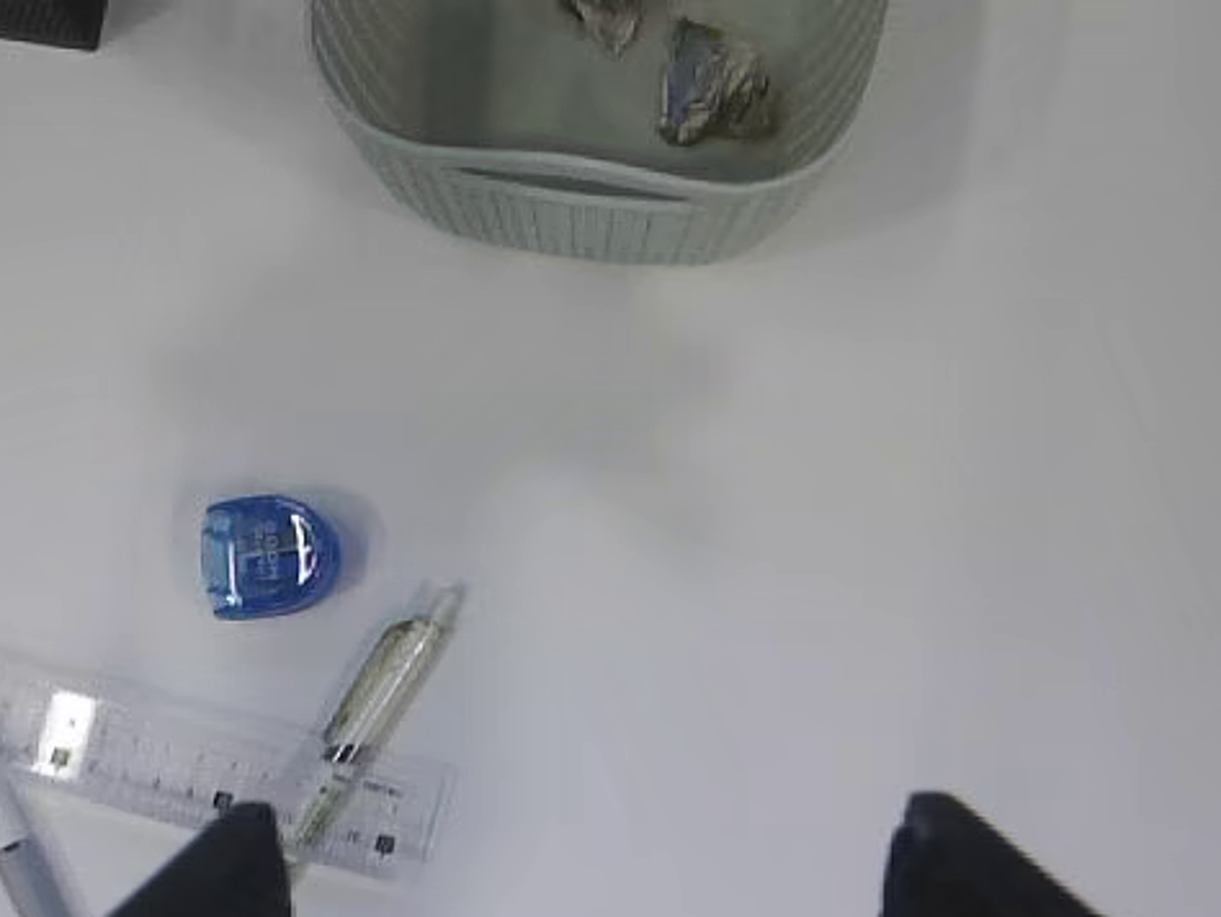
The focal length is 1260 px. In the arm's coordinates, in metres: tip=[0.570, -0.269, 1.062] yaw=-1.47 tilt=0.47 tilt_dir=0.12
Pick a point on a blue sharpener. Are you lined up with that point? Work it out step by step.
Blue sharpener: at (266, 547)
Going straight down, the gripper lands at: (571, 685)
Offset right in the image ≈ -0.091 m
Offset up in the image ≈ 0.043 m
Image right, in the arm's axes = (cos(yaw), sin(yaw)) = (cos(-1.47), sin(-1.47)) = (0.101, -0.995)
Image up, in the arm's axes = (-sin(yaw), cos(yaw)) = (0.995, 0.101)
Move = offset right × image right + offset up × image up = -0.091 × (0.101, -0.995) + 0.043 × (0.995, 0.101) = (0.034, 0.095) m
Goal = tip + move = (0.570, -0.269) + (0.034, 0.095) = (0.604, -0.174) m
Length of the move = √(0.034² + 0.095²) = 0.101 m
Lined up (within 0.02 m)? 0.101 ≥ 0.02, so no
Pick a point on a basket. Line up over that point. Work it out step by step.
Basket: at (501, 127)
Going straight down, the gripper lands at: (571, 685)
Offset right in the image ≈ -0.021 m
Offset up in the image ≈ 0.183 m
Image right, in the arm's axes = (cos(yaw), sin(yaw)) = (cos(-1.47), sin(-1.47)) = (0.101, -0.995)
Image up, in the arm's axes = (-sin(yaw), cos(yaw)) = (0.995, 0.101)
Move = offset right × image right + offset up × image up = -0.021 × (0.101, -0.995) + 0.183 × (0.995, 0.101) = (0.180, 0.039) m
Goal = tip + move = (0.570, -0.269) + (0.180, 0.039) = (0.750, -0.230) m
Length of the move = √(0.180² + 0.039²) = 0.184 m
Lined up before moving (within 0.02 m)? 0.184 ≥ 0.02, so no
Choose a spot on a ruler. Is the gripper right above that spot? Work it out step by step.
Ruler: at (130, 748)
Going straight down, the gripper lands at: (571, 685)
Offset right in the image ≈ -0.134 m
Offset up in the image ≈ -0.018 m
Image right, in the arm's axes = (cos(yaw), sin(yaw)) = (cos(-1.47), sin(-1.47)) = (0.101, -0.995)
Image up, in the arm's axes = (-sin(yaw), cos(yaw)) = (0.995, 0.101)
Move = offset right × image right + offset up × image up = -0.134 × (0.101, -0.995) + (-0.018) × (0.995, 0.101) = (-0.031, 0.132) m
Goal = tip + move = (0.570, -0.269) + (-0.031, 0.132) = (0.539, -0.137) m
Length of the move = √((-0.031)² + 0.132²) = 0.136 m
Lined up (within 0.02 m)? 0.136 ≥ 0.02, so no
